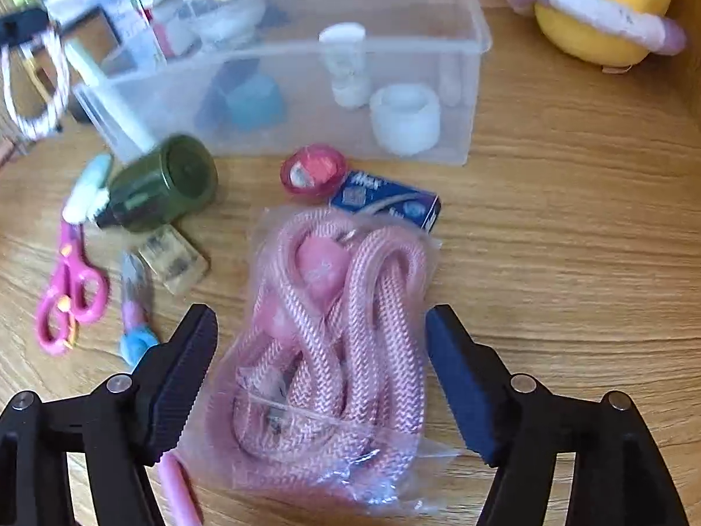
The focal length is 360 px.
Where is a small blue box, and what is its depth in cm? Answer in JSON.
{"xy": [362, 193], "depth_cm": 17.5}
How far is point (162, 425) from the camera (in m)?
0.06
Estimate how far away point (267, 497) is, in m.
0.10
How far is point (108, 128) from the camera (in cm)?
23.0
